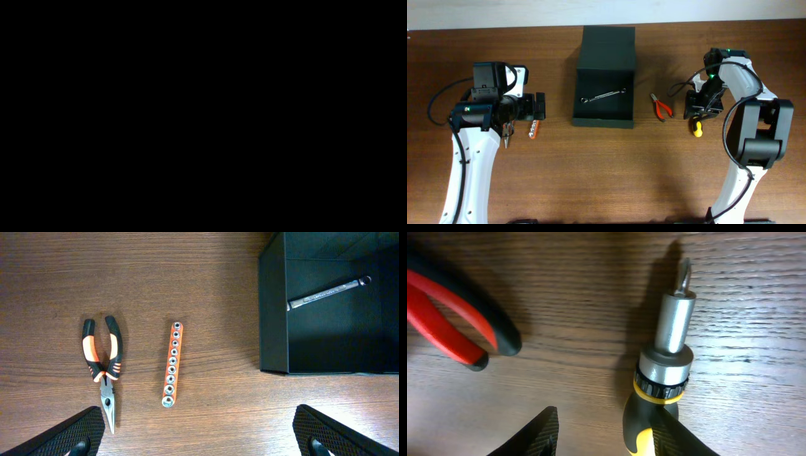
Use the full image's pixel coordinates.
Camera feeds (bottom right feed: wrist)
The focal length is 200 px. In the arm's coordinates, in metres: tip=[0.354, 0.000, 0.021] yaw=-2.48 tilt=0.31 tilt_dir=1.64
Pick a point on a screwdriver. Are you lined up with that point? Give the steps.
Screwdriver: pixel (665, 356)
Spot straight below the gripper: (613, 369)
Offset right in the picture ≈ 0.023 m
Offset up in the picture ≈ 0.030 m
Picture right, in the arm's axes = (cos(yaw), sin(yaw)) = (cos(-2.48), sin(-2.48)) = (-0.789, -0.614)
Picture up, in the arm's axes = (-sin(yaw), cos(yaw)) = (0.614, -0.789)
Move = offset right · picture right + offset up · picture up = 0.023 · (-0.789, -0.614) + 0.030 · (0.614, -0.789) = (0.000, -0.038) m
Goal = tip + move = (0.354, 0.000) + (0.000, -0.038) = (0.354, -0.038) m
Distance to move = √(0.000² + (-0.038)²) = 0.038 m
Lined up (within 0.02 m)? 0.038 ≥ 0.02, so no
